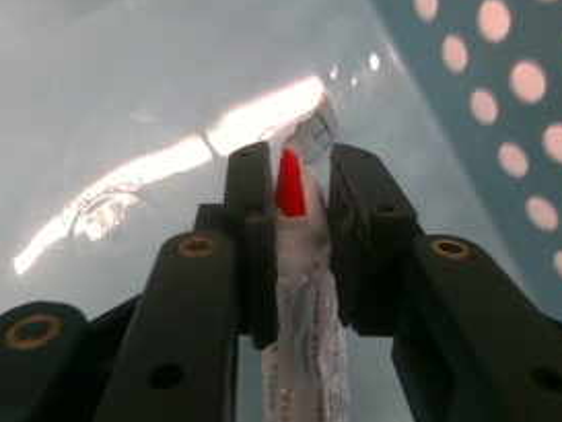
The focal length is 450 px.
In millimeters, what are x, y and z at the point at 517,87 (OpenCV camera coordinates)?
(52, -27, 100)

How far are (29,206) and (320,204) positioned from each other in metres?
0.079

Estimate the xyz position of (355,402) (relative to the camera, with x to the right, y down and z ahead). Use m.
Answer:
(0.021, 0.054, 0.124)

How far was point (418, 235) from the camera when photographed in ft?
0.271

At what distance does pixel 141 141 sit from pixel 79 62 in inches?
1.09

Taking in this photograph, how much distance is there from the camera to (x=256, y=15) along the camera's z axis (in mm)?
129

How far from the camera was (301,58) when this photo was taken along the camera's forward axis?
13.0cm

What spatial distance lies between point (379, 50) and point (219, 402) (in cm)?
11.3

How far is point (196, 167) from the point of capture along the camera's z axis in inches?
4.87

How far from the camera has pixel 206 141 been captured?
125 mm

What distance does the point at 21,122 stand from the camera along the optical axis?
0.121 m

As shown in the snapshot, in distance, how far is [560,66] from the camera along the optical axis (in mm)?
88

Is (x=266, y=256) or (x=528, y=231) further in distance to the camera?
(x=528, y=231)

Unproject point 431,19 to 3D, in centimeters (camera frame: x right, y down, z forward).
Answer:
(3.8, -4.8, 11.5)

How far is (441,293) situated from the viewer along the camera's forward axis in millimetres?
67

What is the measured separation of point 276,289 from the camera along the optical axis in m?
0.089

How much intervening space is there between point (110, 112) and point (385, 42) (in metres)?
0.081

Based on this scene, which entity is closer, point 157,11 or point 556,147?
point 556,147

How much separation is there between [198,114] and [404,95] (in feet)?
0.196

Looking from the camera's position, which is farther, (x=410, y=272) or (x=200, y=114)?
(x=200, y=114)

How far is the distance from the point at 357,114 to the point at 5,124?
3.84 inches
